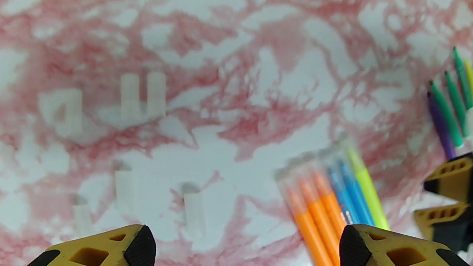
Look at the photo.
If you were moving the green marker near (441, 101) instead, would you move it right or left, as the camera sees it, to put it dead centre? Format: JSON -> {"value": "left"}
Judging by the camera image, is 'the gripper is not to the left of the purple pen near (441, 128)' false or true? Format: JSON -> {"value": "false"}
